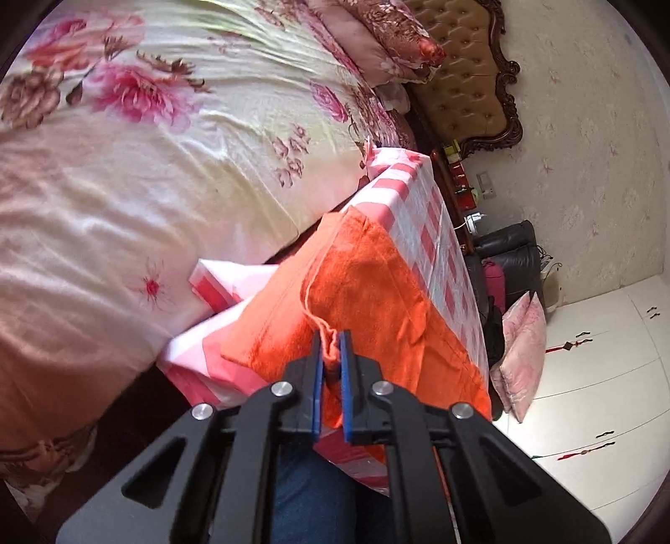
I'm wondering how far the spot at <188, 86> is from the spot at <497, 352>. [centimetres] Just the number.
137.1
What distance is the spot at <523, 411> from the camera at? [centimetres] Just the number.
100.8
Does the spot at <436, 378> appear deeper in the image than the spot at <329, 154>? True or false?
False.
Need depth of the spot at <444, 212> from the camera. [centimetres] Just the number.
57.7
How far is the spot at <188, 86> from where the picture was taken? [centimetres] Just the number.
22.7
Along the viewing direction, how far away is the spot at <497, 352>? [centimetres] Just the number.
99.8
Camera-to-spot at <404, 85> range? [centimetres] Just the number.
118.5
